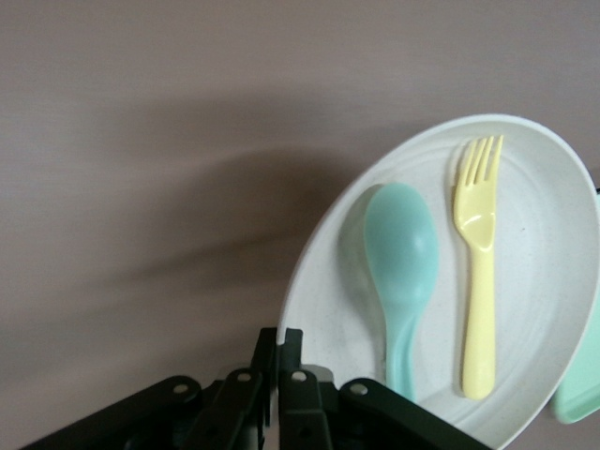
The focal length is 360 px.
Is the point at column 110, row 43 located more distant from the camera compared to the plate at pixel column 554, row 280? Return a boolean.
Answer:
false
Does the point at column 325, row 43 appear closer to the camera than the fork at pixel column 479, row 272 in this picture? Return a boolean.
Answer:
false
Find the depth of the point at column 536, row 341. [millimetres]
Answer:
219 millimetres
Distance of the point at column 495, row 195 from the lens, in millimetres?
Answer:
179 millimetres
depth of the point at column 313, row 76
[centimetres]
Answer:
22.4 centimetres
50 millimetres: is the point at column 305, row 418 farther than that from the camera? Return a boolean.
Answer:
true
